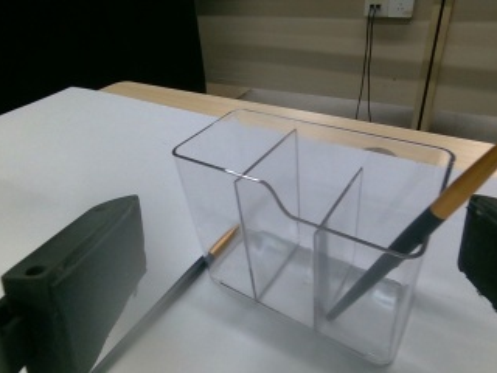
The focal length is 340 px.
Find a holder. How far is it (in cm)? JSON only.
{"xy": [319, 188], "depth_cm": 21.2}
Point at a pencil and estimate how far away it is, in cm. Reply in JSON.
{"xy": [474, 176], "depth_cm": 11.0}
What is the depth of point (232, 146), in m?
0.22
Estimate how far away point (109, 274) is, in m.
0.07
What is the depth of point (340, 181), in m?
0.20
